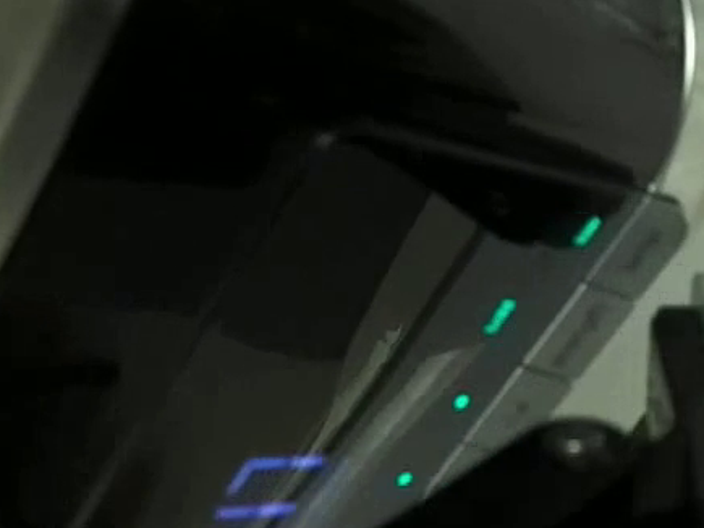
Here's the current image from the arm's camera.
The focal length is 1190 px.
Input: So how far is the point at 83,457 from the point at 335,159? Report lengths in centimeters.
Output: 4.6 cm
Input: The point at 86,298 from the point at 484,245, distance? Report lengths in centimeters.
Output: 5.0 cm
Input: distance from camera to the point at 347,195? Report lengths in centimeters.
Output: 13.1 cm
